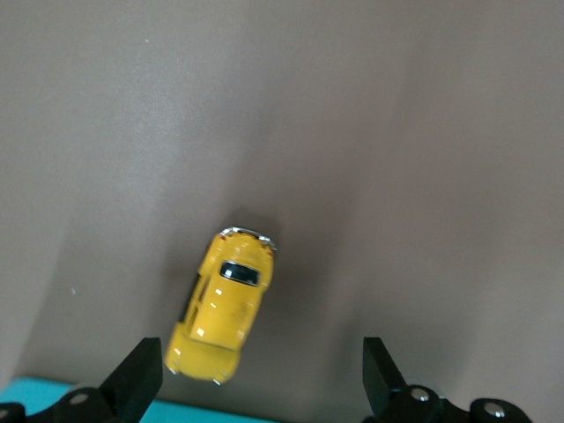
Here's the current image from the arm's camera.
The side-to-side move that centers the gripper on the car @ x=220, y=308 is 3 cm left.
